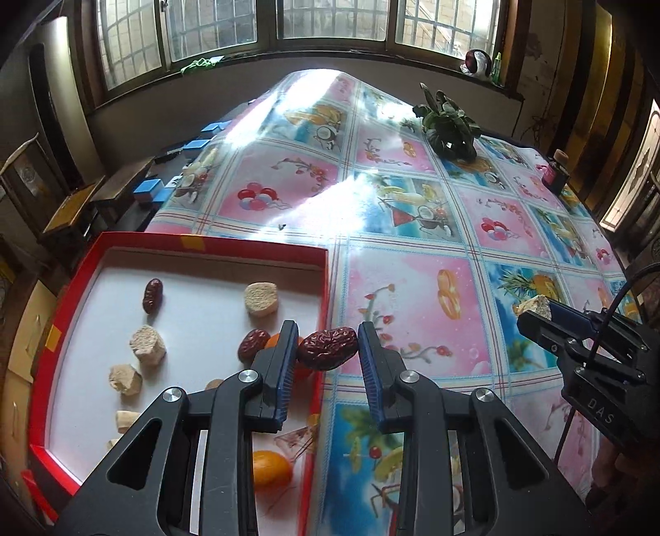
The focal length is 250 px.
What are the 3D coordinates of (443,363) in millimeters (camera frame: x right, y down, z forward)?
(91, 74, 176)

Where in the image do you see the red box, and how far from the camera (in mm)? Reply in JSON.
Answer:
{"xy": [325, 297], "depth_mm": 178}

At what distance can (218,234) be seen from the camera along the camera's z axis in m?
0.251

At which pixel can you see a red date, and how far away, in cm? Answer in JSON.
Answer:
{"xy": [326, 349], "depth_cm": 11.5}

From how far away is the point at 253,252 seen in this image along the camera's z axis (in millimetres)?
213

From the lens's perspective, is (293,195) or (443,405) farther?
(293,195)

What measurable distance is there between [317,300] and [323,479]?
0.139 metres

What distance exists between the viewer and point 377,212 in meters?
0.279

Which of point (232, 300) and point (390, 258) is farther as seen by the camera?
point (390, 258)

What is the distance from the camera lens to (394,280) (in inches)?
8.81

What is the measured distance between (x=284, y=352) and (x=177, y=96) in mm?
1532

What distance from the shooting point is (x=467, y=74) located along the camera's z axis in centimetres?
84.5

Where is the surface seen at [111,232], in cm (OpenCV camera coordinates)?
(-23.8, -4.1, 20.3)

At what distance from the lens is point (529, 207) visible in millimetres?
313

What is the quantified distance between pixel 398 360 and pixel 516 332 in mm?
183

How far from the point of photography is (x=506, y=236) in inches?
10.45

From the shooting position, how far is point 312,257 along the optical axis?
0.690 feet

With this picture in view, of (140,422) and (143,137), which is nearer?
(140,422)

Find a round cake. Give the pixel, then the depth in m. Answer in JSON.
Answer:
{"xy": [261, 298], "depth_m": 0.187}

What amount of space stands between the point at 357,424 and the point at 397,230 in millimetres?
193

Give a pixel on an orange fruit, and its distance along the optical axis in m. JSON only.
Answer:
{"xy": [269, 469], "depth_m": 0.103}
